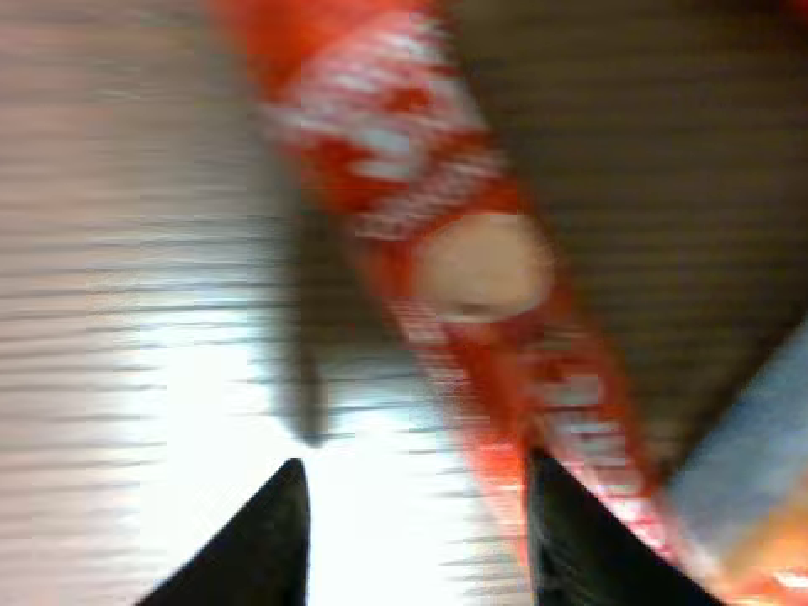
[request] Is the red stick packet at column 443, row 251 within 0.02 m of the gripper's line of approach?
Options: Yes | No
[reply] No
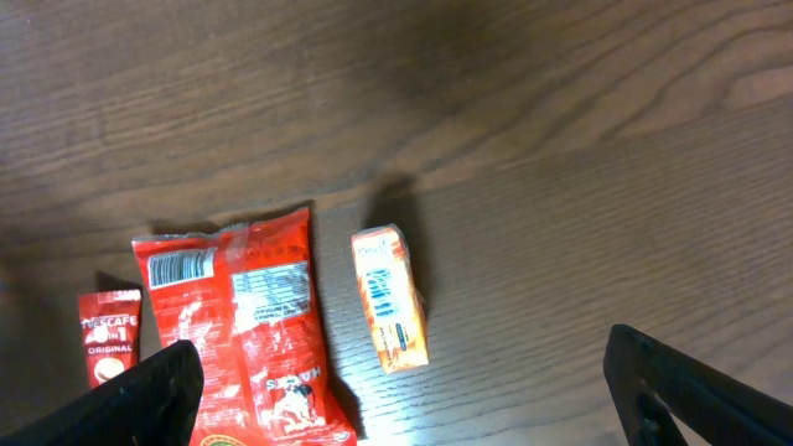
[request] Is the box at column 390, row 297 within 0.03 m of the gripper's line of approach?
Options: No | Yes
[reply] No
